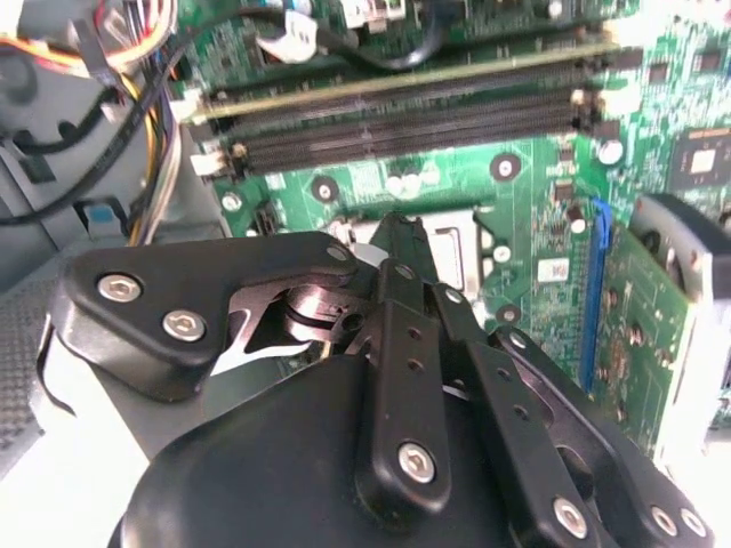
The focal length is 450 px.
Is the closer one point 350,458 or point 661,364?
point 350,458

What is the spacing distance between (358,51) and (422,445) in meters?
0.118

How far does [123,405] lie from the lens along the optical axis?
2.63 inches

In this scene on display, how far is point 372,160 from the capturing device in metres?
0.187

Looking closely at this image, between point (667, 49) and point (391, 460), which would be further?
point (667, 49)

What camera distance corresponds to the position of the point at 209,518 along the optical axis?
5.2cm

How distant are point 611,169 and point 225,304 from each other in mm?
162

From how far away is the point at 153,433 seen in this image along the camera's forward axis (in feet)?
0.217

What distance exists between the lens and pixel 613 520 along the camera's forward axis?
0.084 m

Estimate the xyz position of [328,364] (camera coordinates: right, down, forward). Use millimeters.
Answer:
(-7, 17, 84)

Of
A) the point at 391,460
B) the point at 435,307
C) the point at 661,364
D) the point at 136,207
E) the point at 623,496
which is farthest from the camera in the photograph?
the point at 136,207

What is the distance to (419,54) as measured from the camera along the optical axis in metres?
0.130

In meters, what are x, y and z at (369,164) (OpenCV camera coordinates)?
(0.002, -0.044, 0.188)

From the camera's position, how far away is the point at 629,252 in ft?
0.521

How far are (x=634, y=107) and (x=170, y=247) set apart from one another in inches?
5.75

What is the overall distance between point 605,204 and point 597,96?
0.138ft

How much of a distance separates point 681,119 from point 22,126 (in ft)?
0.916

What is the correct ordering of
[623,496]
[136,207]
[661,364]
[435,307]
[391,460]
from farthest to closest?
[136,207], [661,364], [435,307], [623,496], [391,460]

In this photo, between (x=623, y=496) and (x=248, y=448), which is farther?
(x=623, y=496)

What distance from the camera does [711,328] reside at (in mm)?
127

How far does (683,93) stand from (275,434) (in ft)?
0.586

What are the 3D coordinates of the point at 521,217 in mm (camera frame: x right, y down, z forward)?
(67, -23, 192)

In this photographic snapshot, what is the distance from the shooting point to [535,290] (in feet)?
0.694
